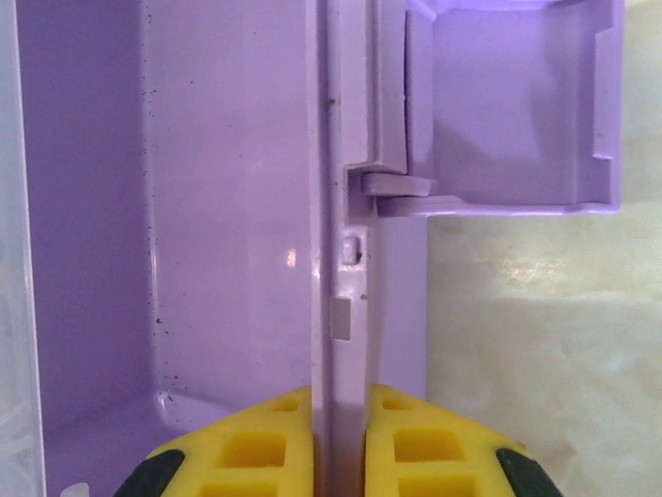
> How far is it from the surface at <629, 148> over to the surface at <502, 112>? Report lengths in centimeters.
About 3.4 cm apart.
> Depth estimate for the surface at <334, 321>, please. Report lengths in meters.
The camera is 0.075 m from the surface at <334, 321>.
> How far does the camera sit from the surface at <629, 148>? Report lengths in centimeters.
Its depth is about 10.2 cm.
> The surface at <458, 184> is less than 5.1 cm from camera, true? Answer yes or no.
no
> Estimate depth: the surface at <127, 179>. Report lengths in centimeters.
Roughly 19.2 cm.
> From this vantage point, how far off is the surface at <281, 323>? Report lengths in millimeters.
Looks like 165 mm.
